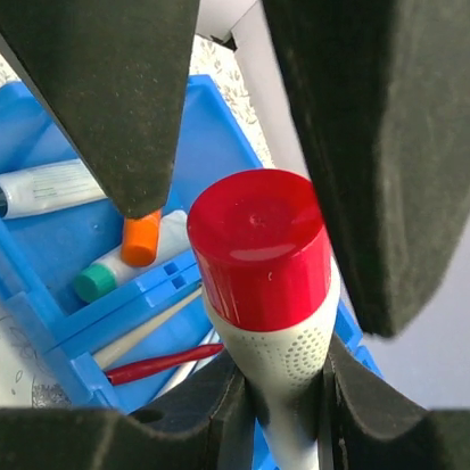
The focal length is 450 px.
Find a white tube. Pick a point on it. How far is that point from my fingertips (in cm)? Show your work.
Where the fingertips would meet: pixel (286, 332), depth ≈ 14.9 cm
White tube: pixel (46, 189), depth ≈ 35.3 cm
Ahead = object depth − fingertip depth = 35.3 − 14.9 = 20.4 cm
Right of the fingertips ≈ -19.3 cm
Down from the fingertips ≈ -8.7 cm
Straight-line distance = √(ahead² + right² + down²) = √(20.4² + (-19.3)² + (-8.7)²) = 29.4 cm
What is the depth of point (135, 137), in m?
0.116
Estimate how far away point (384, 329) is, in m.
0.057
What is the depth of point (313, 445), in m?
0.133
